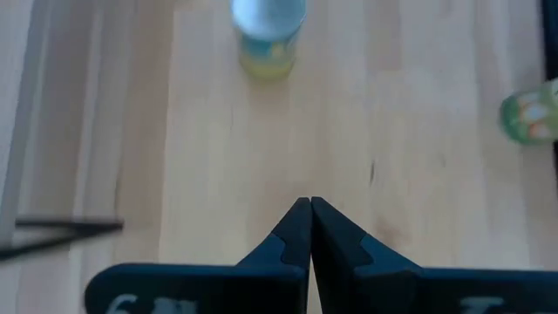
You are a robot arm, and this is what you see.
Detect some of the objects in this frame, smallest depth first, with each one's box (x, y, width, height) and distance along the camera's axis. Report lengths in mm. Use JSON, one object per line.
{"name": "green can", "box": [231, 0, 75, 79], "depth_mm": 243}
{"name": "green can", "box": [500, 80, 58, 64], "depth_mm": 308}

